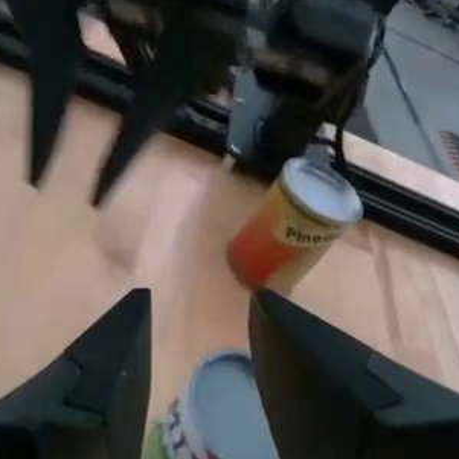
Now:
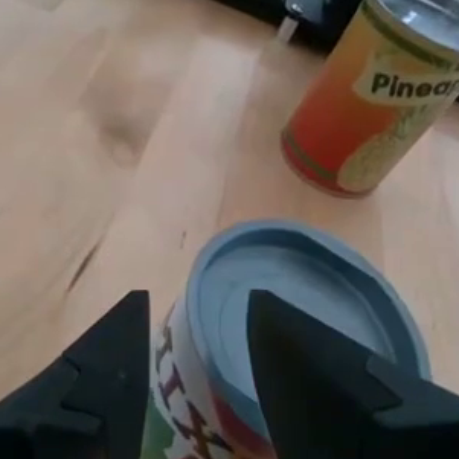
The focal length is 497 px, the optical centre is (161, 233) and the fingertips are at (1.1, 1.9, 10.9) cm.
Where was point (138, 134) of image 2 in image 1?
[128, 260]
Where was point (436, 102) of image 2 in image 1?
[326, 245]
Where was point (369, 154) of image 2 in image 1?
[285, 273]
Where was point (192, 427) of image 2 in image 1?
out of view
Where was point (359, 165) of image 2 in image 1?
[278, 279]
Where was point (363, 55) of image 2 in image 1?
[278, 215]
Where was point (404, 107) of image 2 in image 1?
[306, 247]
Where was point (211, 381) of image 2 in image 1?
[204, 442]
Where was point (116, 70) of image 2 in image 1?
[109, 206]
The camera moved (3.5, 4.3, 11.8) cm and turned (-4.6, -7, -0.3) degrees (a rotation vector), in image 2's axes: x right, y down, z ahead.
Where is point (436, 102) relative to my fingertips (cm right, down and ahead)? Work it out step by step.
Match in image 1: (326, 245)
Lens distortion: small
Corrected for the turn = (326, 245) rotated by (4.6, 7, 0.3) degrees = (397, 206)
Parallax in y = 206 - 102 = 104 px
Pixels from centre = 206 - 233 = -27 px
Depth = (focal length × move down - pixels from centre × move ahead) / parallax = (497 × 4.3 - (-27) × 11.8) / 104 = (2137.1 - (-318.6)) / 104 = 2455.7 / 104 = 23.6 cm
Right of the camera ≈ 13.2 cm
Down from the camera ≈ -6.3 cm
From the fingertips = (right, down, depth) - fingertips = (13.2, -6.3, 23.6) - (1.1, 1.9, 10.9) = (12.1, -8.2, 12.7) cm
Between the fingers? no
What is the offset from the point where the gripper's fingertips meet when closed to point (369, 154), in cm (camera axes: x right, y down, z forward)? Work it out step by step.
Match in image 1: (285, 273)
Lens distortion: small
Corrected for the turn = (285, 273) rotated by (4.6, 7, 0.3) degrees = (351, 235)
Parallax in y = 235 - 154 = 81 px
Pixels from centre = 235 - 233 = 2 px
Depth = (focal length × move down - pixels from centre × move ahead) / parallax = (497 × 4.3 - 2 × 11.8) / 81 = (2137.1 - 23.6) / 81 = 2113.5 / 81 = 26.1 cm
Right of the camera = (x - centre x) × depth / focal length = (369 - 161) × 26.1 / 497 = 10.9 cm
Down from the camera = (y - centre y) × depth / focal length = (154 - 233) × 26.1 / 497 = -4.1 cm
From the fingertips = (right, down, depth) - fingertips = (10.9, -4.1, 26.1) - (1.1, 1.9, 10.9) = (9.8, -6.0, 15.2) cm
Between the fingers? no
